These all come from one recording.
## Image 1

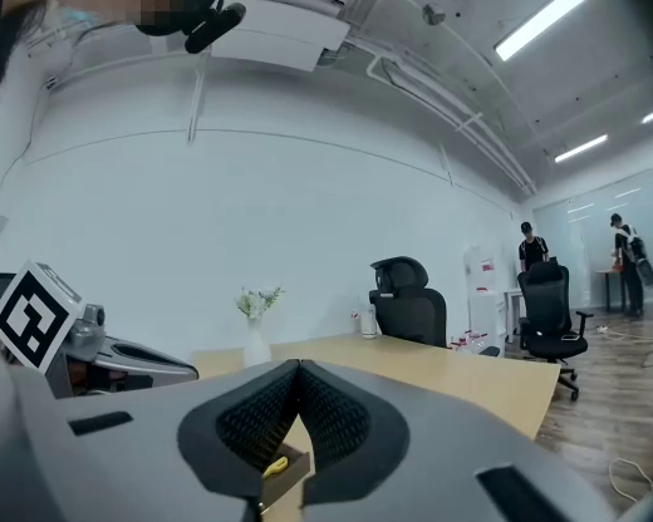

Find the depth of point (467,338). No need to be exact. 152 cm.
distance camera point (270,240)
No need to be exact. That's 103 cm.
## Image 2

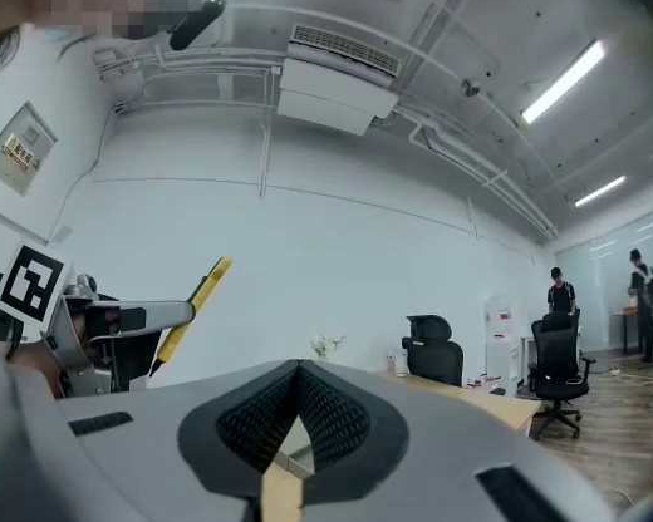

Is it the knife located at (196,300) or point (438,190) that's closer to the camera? Should be the knife located at (196,300).
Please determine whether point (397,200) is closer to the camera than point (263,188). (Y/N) N.
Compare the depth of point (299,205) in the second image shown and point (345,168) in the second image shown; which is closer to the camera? Closer: point (299,205) in the second image shown
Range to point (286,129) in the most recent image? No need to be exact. Roughly 171 cm from the viewpoint.
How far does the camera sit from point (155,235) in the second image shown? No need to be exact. Somewhere near 102 cm.
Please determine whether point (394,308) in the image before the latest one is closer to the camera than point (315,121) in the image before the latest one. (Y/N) Y.
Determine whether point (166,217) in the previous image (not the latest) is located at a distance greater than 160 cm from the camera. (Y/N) N.
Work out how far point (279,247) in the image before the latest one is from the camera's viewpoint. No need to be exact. Its depth is about 104 cm.
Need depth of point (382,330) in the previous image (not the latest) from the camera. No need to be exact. Looks like 103 cm.
